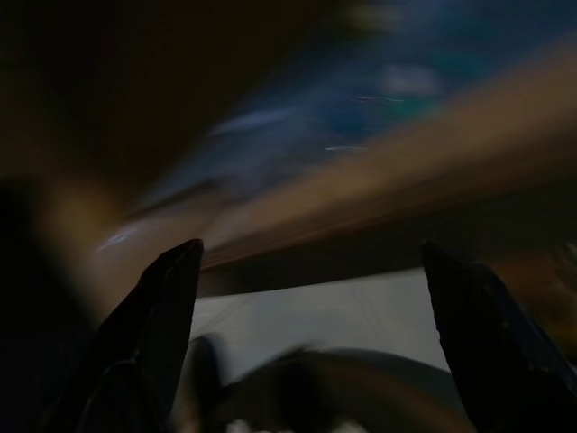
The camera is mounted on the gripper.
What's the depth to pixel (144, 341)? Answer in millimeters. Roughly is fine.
67
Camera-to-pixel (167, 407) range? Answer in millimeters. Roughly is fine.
75
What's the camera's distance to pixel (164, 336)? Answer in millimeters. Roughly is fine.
76
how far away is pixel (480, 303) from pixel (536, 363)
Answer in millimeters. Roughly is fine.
16
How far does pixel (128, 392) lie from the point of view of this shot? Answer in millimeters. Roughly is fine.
64
